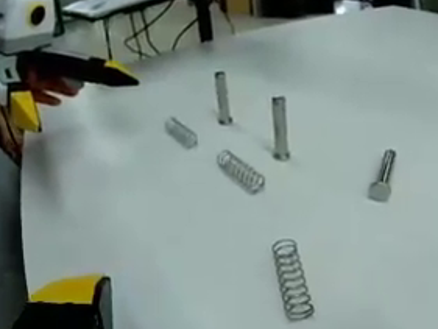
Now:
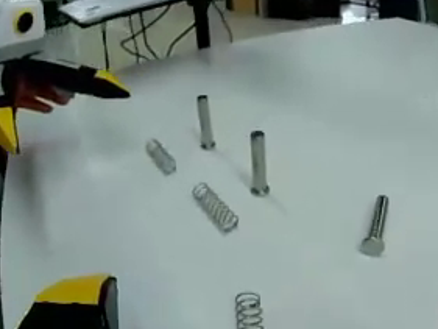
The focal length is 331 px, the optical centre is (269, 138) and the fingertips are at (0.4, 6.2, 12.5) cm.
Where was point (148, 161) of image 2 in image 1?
[169, 138]
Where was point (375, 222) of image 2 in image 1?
[382, 172]
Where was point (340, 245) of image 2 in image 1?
[353, 195]
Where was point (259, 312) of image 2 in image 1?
[297, 259]
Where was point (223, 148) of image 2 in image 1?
[240, 124]
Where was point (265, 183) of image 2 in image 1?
[287, 148]
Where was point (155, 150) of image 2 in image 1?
[174, 128]
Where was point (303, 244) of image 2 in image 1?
[327, 197]
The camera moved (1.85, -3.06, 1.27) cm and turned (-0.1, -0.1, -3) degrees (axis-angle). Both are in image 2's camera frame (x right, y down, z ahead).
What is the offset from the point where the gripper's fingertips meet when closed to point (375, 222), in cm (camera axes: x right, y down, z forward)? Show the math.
Same point in image 1: (382, 172)
Lens distortion: small
Corrected for the turn = (382, 172) rotated by (0.1, 0.1, 3) degrees = (381, 177)
Disparity in y = 177 - 222 = -45 px
Pixels from centre = 177 - 138 = 39 px
Depth = (focal length · move down - pixels from centre · move ahead) / disparity = (331 · (-3.06) - 39 · 1.27) / (-45) = (-1012.86 - 49.53) / (-45) = -1062.39 / (-45) = 23.6 cm
Right of the camera ≈ 8.0 cm
Down from the camera ≈ 6.4 cm
From the fingertips = (right, down, depth) - fingertips = (8.0, 6.4, 23.6) - (0.4, 6.2, 12.5) = (7.6, 0.2, 11.1) cm
Between the fingers? no
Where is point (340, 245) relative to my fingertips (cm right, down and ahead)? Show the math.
Same point in image 1: (353, 195)
Lens distortion: small
Corrected for the turn = (353, 195) rotated by (0.1, 0.1, 3) degrees = (351, 199)
Disparity in y = 199 - 245 = -46 px
Pixels from centre = 199 - 138 = 61 px
Depth = (focal length · move down - pixels from centre · move ahead) / disparity = (331 · (-3.06) - 61 · 1.27) / (-46) = (-1012.86 - 77.47) / (-46) = -1090.33 / (-46) = 23.7 cm
Right of the camera ≈ 5.4 cm
Down from the camera ≈ 8.1 cm
From the fingertips = (right, down, depth) - fingertips = (5.4, 8.1, 23.7) - (0.4, 6.2, 12.5) = (5.0, 1.9, 11.2) cm
Between the fingers? no
